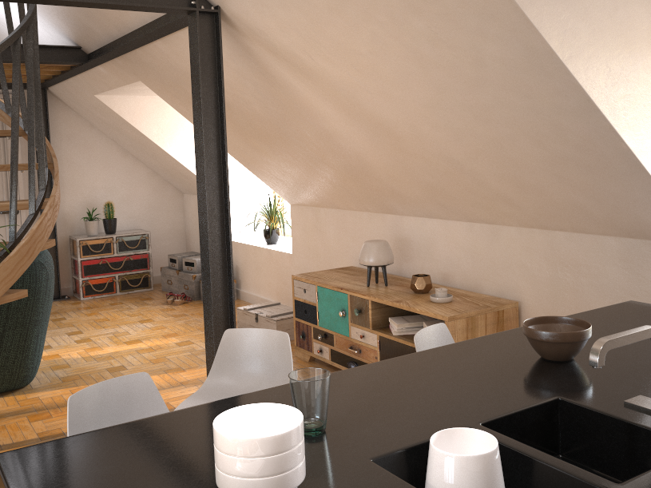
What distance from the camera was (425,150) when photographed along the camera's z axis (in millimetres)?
3980

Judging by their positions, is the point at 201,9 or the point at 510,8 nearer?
the point at 510,8

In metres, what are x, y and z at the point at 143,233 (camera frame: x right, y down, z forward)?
(-2.11, -0.12, 8.22)

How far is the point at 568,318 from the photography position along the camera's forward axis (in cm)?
230

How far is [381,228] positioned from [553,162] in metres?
2.17

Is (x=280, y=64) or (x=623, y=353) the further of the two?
(x=280, y=64)

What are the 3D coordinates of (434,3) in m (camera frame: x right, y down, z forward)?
(0.43, -0.95, 2.75)

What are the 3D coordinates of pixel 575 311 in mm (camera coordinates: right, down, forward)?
(1386, 370, 3946)

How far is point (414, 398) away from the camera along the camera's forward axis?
1.93 meters

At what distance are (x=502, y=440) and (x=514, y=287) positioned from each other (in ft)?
9.08

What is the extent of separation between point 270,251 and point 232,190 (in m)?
1.16

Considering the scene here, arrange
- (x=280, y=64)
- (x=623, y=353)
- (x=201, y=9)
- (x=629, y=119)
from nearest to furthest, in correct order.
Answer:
(x=623, y=353)
(x=629, y=119)
(x=201, y=9)
(x=280, y=64)

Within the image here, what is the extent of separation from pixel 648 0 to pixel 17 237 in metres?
3.34

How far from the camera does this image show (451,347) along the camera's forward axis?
240cm

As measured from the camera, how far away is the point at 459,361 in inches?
88.2

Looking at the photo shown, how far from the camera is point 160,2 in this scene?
3647 mm

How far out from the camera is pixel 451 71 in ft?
10.2

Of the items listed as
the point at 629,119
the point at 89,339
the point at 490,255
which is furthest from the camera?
the point at 89,339

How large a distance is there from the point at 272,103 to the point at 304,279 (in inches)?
54.2

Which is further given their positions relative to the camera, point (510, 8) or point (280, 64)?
point (280, 64)

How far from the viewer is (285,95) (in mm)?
4357

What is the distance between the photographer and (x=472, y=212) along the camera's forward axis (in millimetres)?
4413

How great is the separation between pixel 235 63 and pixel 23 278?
2.04m
